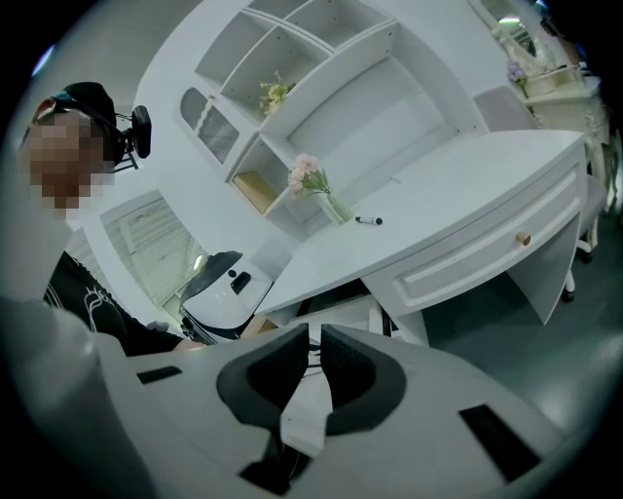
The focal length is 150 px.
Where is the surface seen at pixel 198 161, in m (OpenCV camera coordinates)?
(-0.947, -0.733, 0.920)

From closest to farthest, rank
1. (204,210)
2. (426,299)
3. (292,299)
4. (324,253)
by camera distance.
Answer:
1. (426,299)
2. (292,299)
3. (324,253)
4. (204,210)

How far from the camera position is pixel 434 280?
221 mm

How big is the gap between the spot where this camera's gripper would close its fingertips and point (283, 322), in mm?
488

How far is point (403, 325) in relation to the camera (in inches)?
11.99

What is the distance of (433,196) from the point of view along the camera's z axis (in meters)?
0.262

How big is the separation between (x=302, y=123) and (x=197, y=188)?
109.6cm

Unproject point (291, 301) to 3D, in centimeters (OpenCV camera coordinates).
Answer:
(-5.5, 13.8, 37.2)

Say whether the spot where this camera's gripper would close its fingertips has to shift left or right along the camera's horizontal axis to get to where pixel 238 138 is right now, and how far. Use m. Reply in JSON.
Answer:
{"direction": "left", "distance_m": 0.312}

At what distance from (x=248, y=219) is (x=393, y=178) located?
1.019 m

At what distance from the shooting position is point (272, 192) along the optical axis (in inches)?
30.51

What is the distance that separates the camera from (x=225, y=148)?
0.550 meters

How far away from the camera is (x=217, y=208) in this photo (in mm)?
1123

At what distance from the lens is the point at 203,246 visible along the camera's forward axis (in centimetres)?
147.6

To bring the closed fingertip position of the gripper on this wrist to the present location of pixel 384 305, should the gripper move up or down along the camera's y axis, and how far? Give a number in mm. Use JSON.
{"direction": "down", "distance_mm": 70}

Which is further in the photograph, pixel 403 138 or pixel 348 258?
pixel 403 138

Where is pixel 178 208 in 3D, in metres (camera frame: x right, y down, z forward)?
(-1.530, -0.475, 1.295)

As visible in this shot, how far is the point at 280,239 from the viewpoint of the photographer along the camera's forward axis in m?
0.765

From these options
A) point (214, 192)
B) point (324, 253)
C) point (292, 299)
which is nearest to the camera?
point (292, 299)

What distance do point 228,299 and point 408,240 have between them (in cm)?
90.9

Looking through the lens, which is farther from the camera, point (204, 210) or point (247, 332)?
point (204, 210)

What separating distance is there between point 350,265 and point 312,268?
161 mm

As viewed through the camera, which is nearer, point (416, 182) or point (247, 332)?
point (416, 182)

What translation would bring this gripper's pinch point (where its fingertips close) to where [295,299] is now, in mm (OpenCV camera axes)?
(-36, 76, 256)

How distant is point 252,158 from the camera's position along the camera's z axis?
2.006ft

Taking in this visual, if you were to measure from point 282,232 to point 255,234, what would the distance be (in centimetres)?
49.5

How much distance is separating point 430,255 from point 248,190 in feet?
2.456
